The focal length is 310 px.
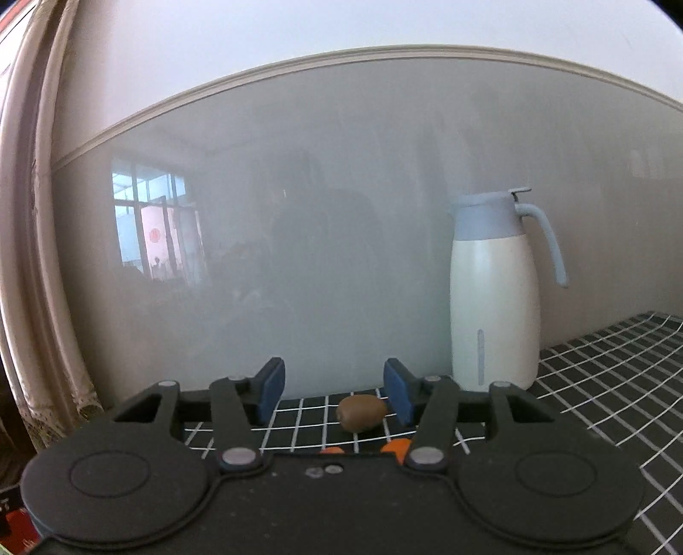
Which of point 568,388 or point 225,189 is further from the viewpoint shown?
point 225,189

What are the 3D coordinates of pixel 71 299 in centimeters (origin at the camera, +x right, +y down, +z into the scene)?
(-56.8, 1.7, 51.1)

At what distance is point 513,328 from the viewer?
0.344 m

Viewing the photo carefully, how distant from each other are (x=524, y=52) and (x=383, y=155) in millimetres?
384

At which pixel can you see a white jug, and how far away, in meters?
(494, 299), 0.347 meters

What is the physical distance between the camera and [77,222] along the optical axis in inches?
19.23

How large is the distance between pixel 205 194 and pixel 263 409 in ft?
1.519

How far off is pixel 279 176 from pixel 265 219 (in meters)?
0.069

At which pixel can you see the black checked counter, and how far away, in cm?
(598,363), 35.9 cm

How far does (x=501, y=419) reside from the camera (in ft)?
0.221

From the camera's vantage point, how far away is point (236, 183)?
1.532 ft

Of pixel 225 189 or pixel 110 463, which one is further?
pixel 225 189

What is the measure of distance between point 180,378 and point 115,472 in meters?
0.545

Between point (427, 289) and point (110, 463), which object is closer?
point (110, 463)

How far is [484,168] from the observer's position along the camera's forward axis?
1.456ft

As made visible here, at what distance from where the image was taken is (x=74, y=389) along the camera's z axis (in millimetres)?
466

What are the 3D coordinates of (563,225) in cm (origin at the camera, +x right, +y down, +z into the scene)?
(39.9, -11.6, 44.6)

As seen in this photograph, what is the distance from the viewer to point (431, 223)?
0.462 metres

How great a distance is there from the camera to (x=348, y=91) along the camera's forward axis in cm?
43.7

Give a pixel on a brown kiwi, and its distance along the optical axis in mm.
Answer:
(360, 412), 356 mm
